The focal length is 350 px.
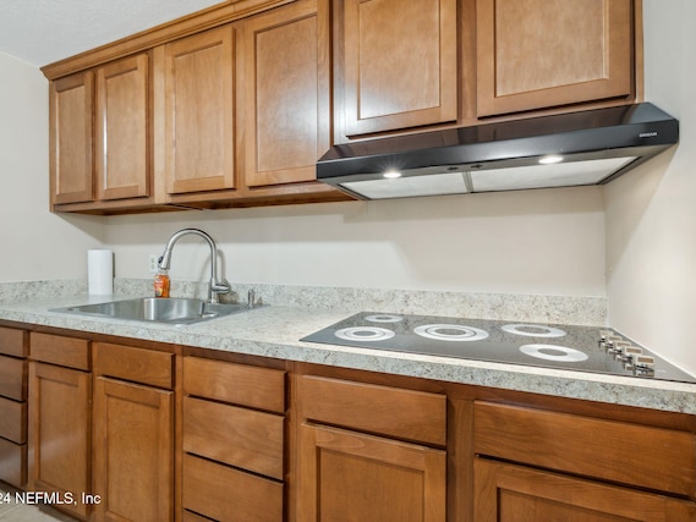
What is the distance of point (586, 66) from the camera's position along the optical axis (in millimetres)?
1018

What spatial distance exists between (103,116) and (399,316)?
6.17ft

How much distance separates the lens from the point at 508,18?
1.11 m

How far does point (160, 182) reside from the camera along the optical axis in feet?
5.79

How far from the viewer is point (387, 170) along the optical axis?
112cm

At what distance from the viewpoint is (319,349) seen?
103cm

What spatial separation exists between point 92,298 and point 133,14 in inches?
59.0

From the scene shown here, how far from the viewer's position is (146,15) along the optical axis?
1638 mm

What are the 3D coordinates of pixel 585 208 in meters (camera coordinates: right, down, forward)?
(0.91, -0.20, 1.32)

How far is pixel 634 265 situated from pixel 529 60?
2.34ft

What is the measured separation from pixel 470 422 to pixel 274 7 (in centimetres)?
170

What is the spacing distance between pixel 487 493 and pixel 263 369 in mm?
703

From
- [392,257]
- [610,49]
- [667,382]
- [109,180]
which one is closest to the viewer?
[667,382]

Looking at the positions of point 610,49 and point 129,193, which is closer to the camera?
point 610,49

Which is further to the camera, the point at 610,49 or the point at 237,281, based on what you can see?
the point at 237,281

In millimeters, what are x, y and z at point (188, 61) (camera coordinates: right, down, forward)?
(-745, -937, 1671)

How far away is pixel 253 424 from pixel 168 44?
1.77m

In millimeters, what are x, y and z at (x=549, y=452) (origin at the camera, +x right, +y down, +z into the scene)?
(470, 446, 802)

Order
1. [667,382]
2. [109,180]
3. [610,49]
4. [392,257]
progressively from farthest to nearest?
1. [109,180]
2. [392,257]
3. [610,49]
4. [667,382]

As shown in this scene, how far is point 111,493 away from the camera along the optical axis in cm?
142

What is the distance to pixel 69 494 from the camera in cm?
153

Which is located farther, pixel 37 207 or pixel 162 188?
pixel 37 207

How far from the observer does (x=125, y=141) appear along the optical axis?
1852mm
